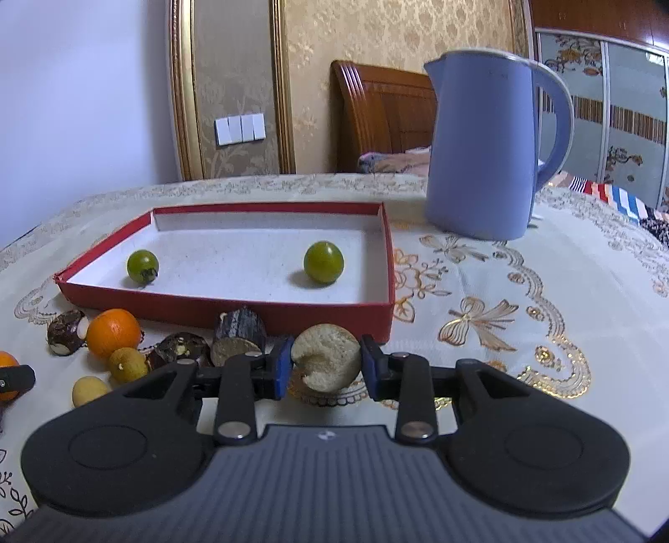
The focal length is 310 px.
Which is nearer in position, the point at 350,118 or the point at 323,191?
the point at 323,191

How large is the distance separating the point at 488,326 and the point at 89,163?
3.571 ft

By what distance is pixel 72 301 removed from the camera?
9.07 inches

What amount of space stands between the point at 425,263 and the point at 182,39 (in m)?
0.956

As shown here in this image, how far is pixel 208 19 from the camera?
70.9 centimetres

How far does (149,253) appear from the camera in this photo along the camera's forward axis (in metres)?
0.271

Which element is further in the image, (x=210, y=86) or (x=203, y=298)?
(x=210, y=86)

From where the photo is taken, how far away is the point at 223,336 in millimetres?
169

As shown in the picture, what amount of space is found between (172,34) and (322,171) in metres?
0.791

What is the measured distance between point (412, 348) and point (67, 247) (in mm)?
521

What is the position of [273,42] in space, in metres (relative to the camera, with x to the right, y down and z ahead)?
(-0.186, -0.773, 0.862)

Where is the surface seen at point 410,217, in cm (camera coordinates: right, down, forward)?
(11.0, -6.4, 39.6)

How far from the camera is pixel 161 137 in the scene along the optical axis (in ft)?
2.835

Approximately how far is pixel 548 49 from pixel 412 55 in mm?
2328

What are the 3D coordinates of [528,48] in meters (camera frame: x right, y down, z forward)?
(1.797, -1.941, 1.817)

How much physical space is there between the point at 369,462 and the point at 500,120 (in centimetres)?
35.8

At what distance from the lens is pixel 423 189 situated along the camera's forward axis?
511mm

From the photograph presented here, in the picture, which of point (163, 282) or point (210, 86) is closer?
point (163, 282)

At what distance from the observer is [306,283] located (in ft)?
0.871

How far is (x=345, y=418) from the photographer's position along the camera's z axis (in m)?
0.153

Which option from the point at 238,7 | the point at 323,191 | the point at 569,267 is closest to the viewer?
the point at 569,267

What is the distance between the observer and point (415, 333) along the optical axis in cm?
20.9

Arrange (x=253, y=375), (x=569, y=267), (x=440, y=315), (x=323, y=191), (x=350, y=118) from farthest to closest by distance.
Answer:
(x=350, y=118), (x=323, y=191), (x=569, y=267), (x=440, y=315), (x=253, y=375)
